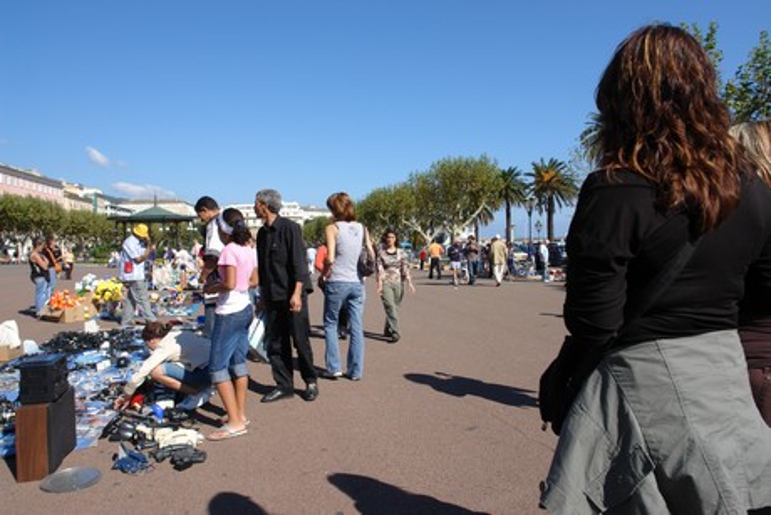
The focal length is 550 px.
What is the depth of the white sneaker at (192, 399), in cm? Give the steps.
Edge pixels: (175, 407), (214, 393)
Physical span parallel to the image plane ≈ 38.9 cm
Apparent span = √((214 − 175)² + (407 − 393)²) = 41 px
Depth = focal length × physical span ÷ apparent span = 550 × 38.9 ÷ 41 = 521.8 cm
